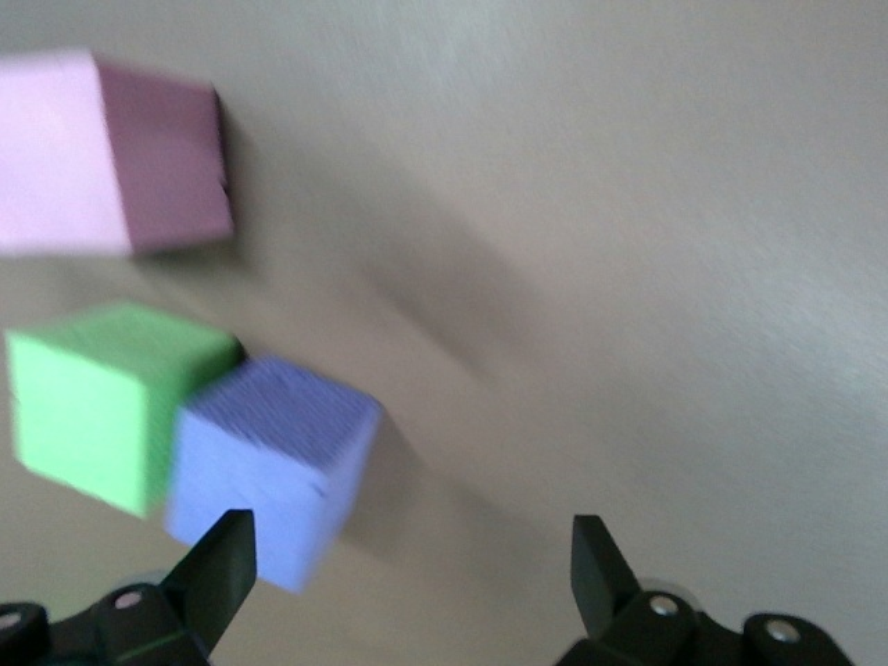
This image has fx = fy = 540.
Input: Need the left-right offset of the green cube at (104, 403) wrt the fingertips.
Output: left by 12.0 centimetres
Input: On which side, left or right, of the fingers is the loose purple cube at (274, 465)?
Output: left
Input: Give the up/down error between the gripper's forward axis and the green cube at (104, 403), measured in the wrist camera view.
Output: up by 3.4 centimetres
